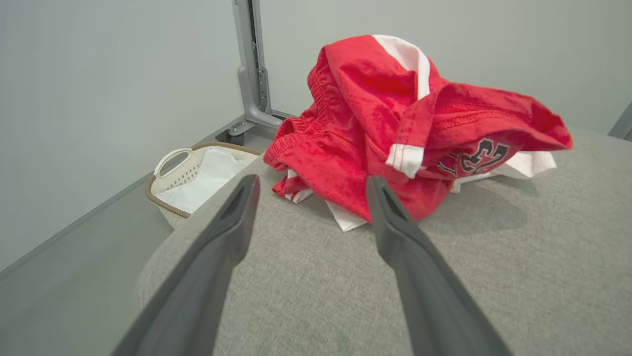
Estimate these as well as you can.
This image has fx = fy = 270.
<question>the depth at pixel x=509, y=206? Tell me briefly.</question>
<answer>235 millimetres.</answer>
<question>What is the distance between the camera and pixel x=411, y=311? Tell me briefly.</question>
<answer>Somewhere near 71 millimetres.</answer>
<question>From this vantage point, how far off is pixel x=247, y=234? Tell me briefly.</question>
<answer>87 millimetres from the camera.</answer>
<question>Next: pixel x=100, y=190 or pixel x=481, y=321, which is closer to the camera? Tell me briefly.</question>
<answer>The closer one is pixel x=481, y=321.</answer>
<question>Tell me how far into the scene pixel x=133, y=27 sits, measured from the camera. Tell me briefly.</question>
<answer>The camera is 543 millimetres from pixel x=133, y=27.</answer>
